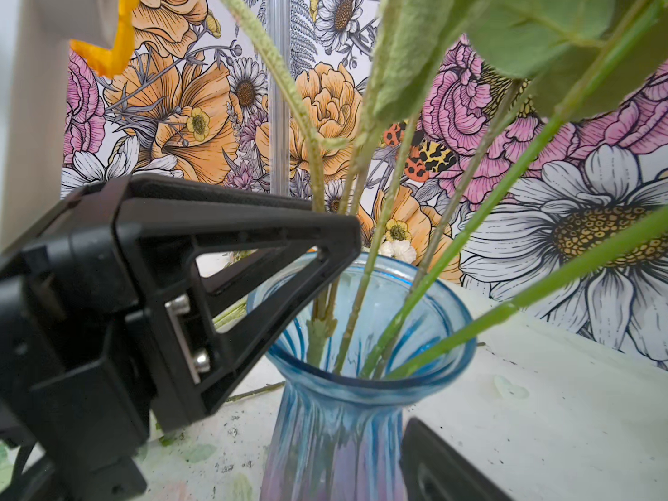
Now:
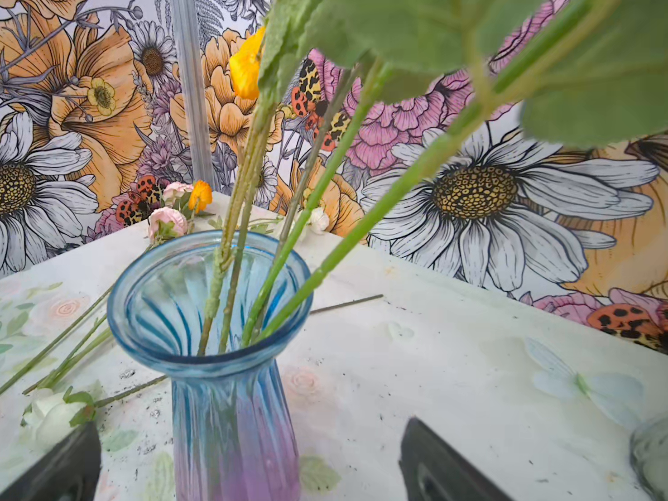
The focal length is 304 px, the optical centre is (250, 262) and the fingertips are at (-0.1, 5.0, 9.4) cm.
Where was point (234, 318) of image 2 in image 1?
[353, 344]
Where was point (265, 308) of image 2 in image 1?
[392, 337]
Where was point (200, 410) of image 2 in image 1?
[303, 421]
